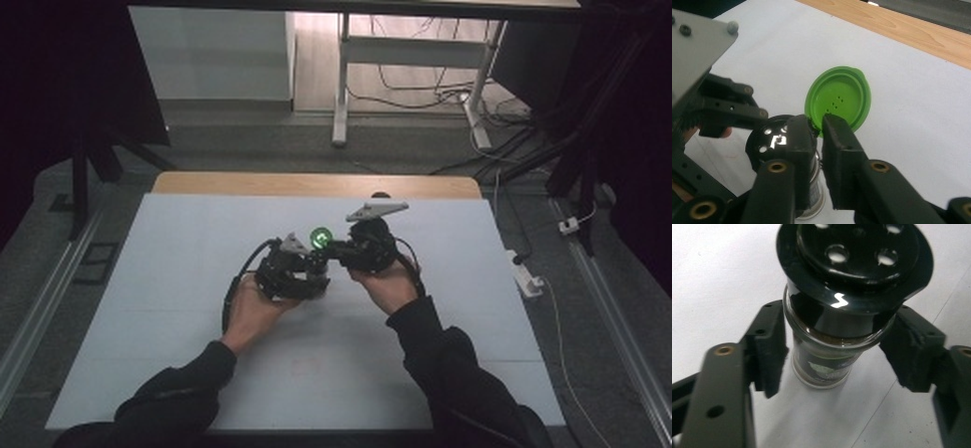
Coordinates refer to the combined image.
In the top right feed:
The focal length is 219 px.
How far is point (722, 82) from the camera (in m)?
0.15
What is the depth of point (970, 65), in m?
0.29
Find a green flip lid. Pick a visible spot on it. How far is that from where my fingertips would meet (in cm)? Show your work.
Where the fingertips would meet: at (812, 132), depth: about 11.2 cm
Green flip lid: at (839, 98), depth: about 12.1 cm
Ahead = object depth - fingertip depth = 12.1 - 11.2 = 0.9 cm
Right of the fingertips: about 1.6 cm
Down from the fingertips: about -1.8 cm
Distance = sqrt(ahead^2 + right^2 + down^2) = sqrt(0.9^2 + 1.6^2 + (-1.8)^2) = 2.6 cm
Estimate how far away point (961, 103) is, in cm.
23.6
